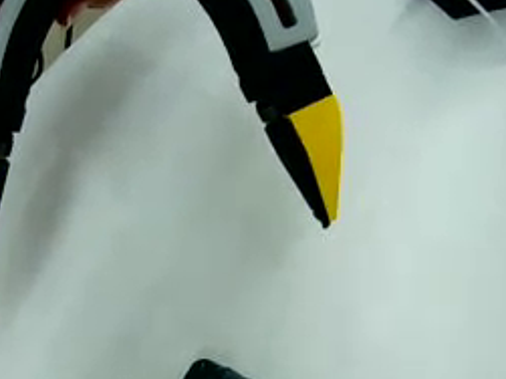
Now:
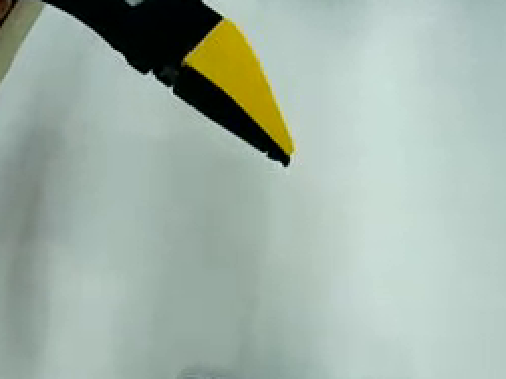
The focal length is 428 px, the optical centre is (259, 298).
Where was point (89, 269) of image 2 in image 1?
[140, 218]
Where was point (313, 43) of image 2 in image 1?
[418, 93]
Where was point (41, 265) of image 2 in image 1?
[92, 195]
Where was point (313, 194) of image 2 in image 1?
[376, 231]
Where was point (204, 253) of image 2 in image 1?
[259, 245]
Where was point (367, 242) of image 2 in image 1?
[409, 293]
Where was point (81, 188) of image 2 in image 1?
[159, 138]
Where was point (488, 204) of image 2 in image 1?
out of view
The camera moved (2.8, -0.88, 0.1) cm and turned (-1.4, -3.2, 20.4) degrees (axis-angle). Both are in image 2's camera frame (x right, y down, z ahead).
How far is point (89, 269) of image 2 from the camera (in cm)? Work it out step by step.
Same point in image 1: (140, 218)
Lens distortion: too large to triangulate
Depth by eye ~ 20.8 cm
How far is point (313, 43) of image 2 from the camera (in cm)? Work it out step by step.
Same point in image 1: (418, 93)
Lens distortion: too large to triangulate
Depth by eye ~ 22.8 cm
